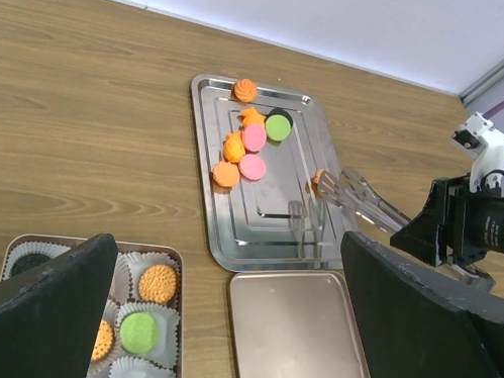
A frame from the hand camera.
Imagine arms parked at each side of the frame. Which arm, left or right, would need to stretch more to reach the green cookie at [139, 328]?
right
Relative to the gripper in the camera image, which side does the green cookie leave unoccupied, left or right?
right
